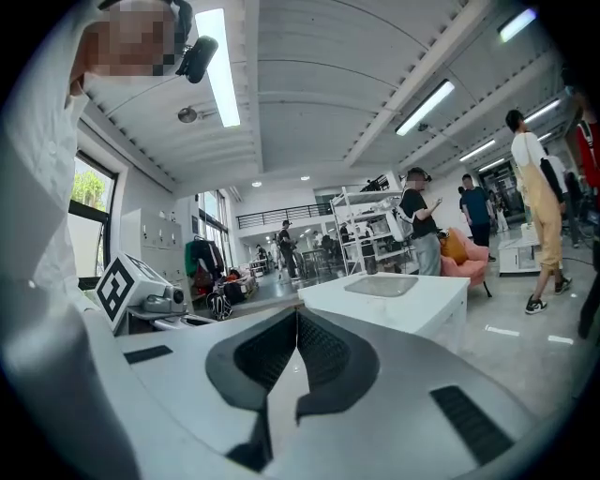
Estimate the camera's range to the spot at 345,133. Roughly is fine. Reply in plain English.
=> 219 cm.
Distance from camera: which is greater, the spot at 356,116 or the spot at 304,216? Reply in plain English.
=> The spot at 304,216, it's more distant.
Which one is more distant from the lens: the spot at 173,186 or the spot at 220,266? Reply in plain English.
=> The spot at 220,266, by depth.
